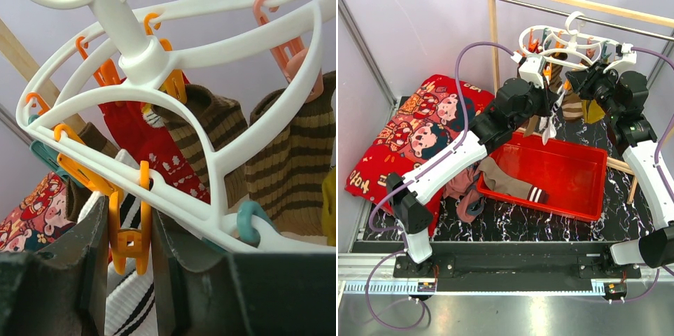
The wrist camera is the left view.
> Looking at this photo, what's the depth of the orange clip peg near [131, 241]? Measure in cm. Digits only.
12.7
